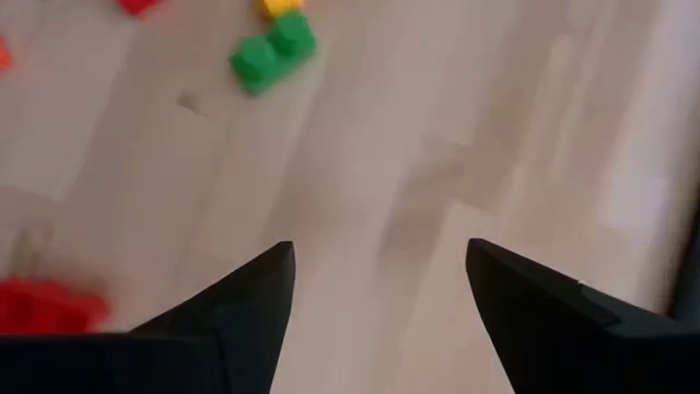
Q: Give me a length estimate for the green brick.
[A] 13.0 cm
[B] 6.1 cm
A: B
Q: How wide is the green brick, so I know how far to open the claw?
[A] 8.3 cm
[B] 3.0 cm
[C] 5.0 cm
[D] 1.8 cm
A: B
